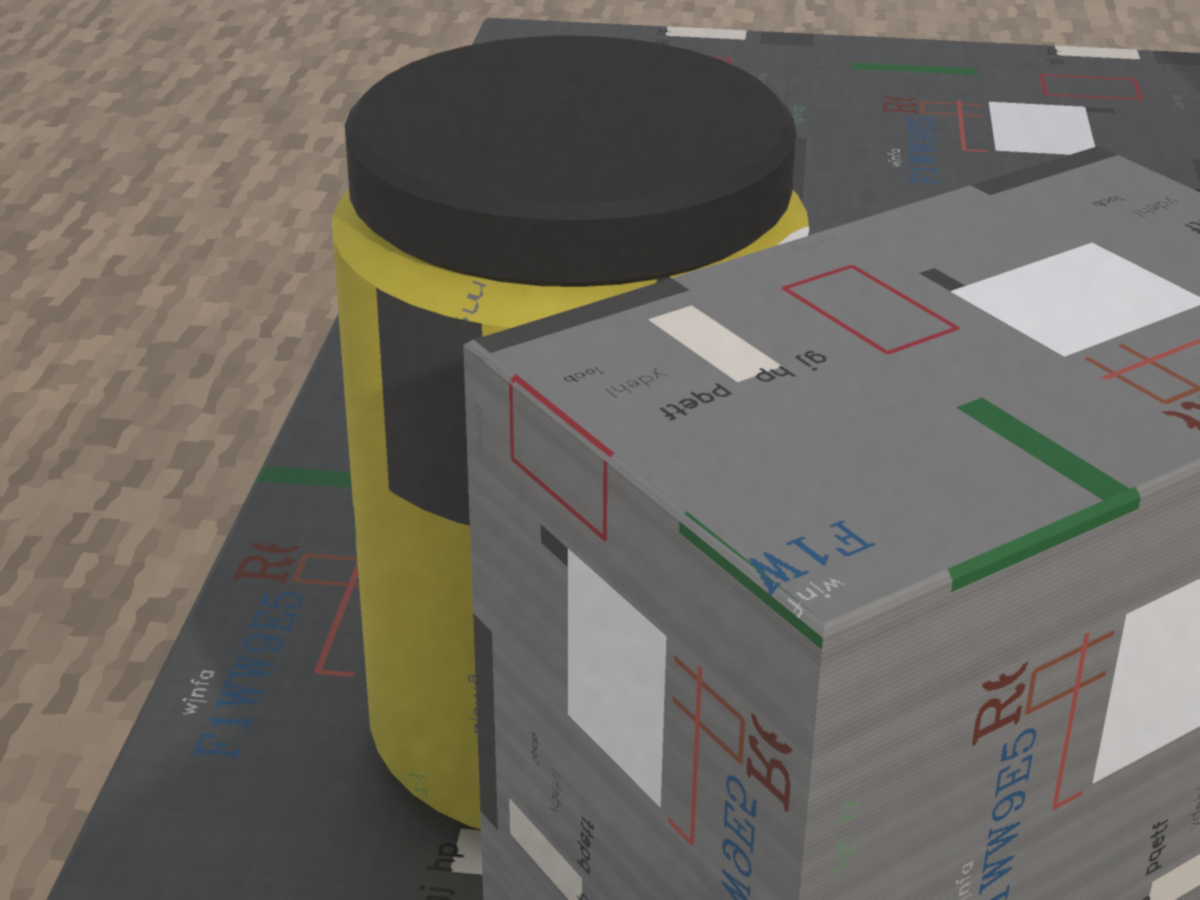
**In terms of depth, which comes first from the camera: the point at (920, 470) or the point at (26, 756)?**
point at (920, 470)

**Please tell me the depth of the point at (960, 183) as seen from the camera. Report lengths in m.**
0.635

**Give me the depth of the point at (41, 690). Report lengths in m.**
1.866

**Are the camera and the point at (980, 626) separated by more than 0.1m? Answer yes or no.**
Yes.

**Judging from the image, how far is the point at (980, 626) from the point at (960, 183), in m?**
0.483

